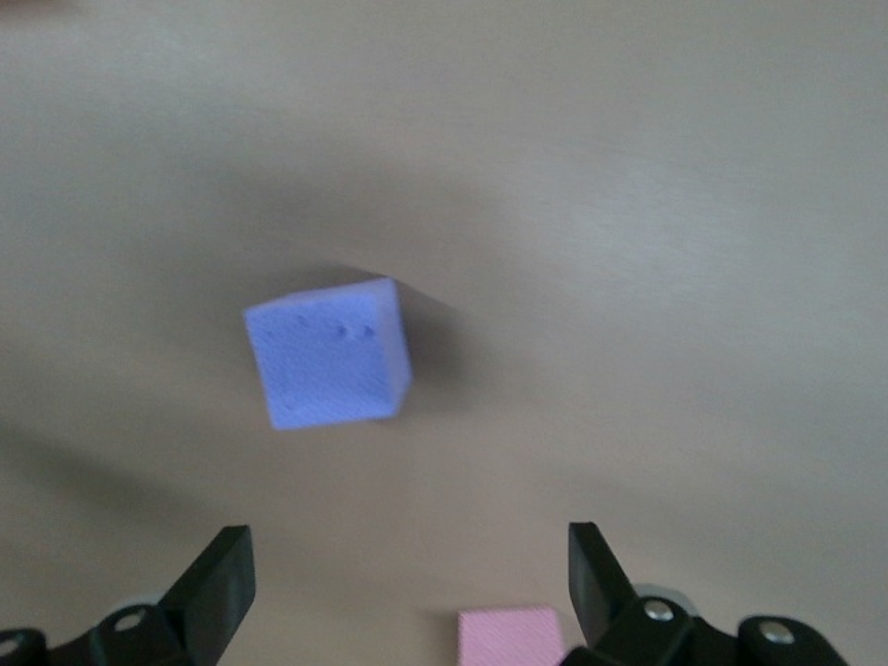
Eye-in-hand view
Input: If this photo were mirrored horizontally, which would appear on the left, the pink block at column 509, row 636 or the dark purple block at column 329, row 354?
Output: the pink block
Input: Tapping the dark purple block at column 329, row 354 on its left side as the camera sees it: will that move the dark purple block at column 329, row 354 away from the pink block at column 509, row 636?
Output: no
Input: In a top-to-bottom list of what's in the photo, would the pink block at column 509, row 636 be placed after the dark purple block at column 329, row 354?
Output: yes
